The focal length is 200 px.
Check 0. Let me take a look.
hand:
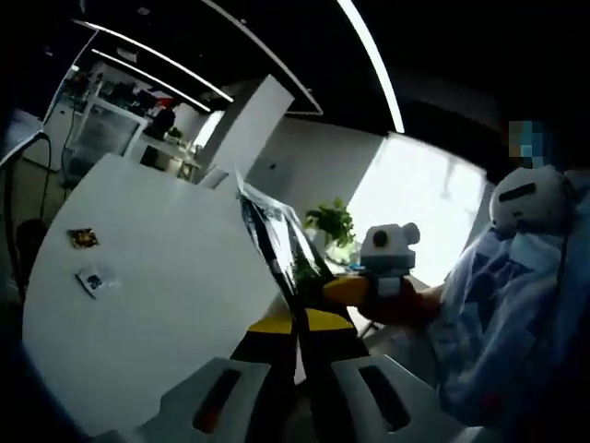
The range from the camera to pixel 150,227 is 1.3 feet.
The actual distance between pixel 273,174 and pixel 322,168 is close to 3.3 feet.
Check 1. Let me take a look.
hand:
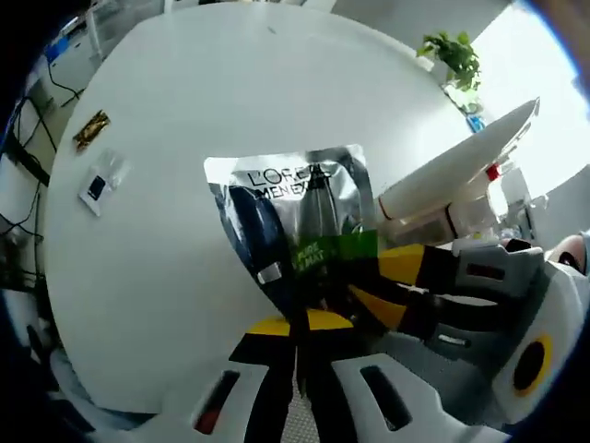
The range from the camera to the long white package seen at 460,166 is 0.3 feet.
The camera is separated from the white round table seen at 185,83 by 0.6 feet.
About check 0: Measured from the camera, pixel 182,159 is 7.2 feet away.
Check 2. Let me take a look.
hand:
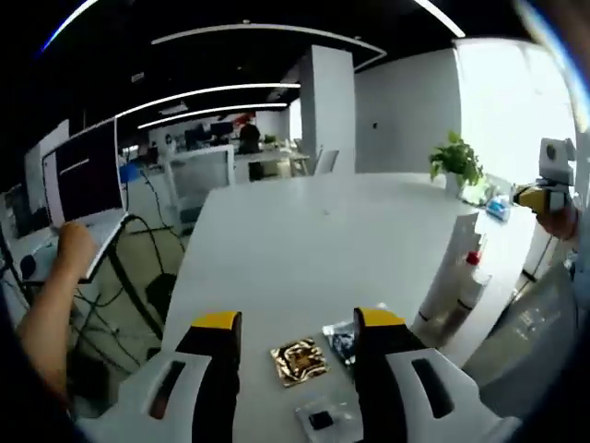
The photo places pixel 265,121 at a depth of 16.6 feet.
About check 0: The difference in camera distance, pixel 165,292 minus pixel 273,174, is -11.2 feet.
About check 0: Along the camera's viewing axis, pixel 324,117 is 11.3 feet out.
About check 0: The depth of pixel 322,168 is 10.5 feet.
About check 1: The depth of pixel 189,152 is 0.5 feet.
